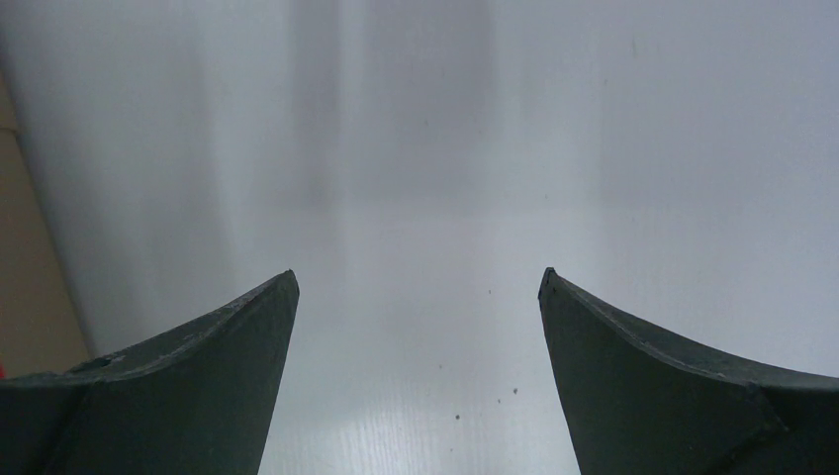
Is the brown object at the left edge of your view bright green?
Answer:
No, the object at the left edge is brown.
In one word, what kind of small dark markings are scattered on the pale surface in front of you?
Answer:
Specks
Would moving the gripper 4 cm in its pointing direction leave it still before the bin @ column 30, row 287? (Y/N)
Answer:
N
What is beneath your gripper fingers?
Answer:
A pale, smooth surface with a few small dark specks is beneath them.
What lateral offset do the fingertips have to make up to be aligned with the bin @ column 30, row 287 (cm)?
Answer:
Left 16.4 cm
